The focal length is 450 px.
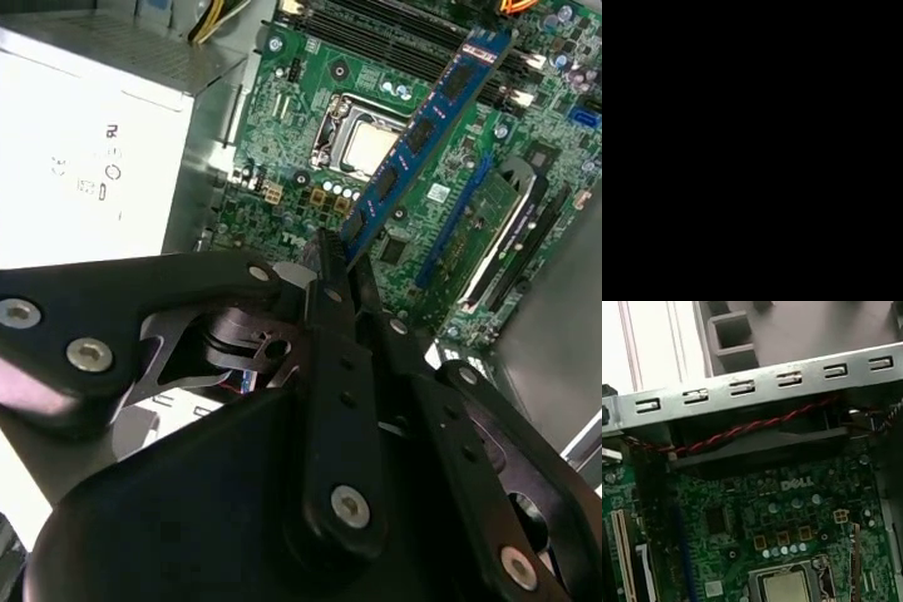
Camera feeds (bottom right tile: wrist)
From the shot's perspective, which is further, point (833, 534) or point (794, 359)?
point (794, 359)

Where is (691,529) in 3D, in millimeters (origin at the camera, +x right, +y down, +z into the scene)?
(-48, 63, 368)

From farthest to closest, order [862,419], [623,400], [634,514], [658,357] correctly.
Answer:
[658,357] → [634,514] → [862,419] → [623,400]

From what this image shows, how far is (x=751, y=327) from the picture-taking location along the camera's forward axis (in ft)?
1.287

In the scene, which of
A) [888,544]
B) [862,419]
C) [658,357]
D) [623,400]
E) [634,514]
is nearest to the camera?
[623,400]

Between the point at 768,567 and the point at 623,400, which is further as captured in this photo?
the point at 768,567

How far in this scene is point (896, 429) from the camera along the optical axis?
0.931 feet

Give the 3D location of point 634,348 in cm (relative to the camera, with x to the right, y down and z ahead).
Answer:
(-9.6, -8.5, 40.6)

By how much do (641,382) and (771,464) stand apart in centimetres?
15.6

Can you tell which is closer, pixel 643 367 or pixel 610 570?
pixel 610 570

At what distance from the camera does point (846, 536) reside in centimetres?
35.1

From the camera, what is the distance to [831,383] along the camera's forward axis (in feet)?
0.694

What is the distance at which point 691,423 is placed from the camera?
0.226 meters

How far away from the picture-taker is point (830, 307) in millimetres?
387

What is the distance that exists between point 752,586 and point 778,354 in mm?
191

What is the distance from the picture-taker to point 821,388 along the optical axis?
0.212 m

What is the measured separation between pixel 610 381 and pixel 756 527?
17.3 centimetres

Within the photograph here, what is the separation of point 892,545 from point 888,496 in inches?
1.57

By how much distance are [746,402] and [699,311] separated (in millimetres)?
215

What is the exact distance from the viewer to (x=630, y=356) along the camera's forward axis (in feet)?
1.331

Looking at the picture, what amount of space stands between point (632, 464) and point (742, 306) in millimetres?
170

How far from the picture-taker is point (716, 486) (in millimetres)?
371

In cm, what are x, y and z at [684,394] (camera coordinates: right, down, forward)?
(-3.0, -2.5, 21.8)
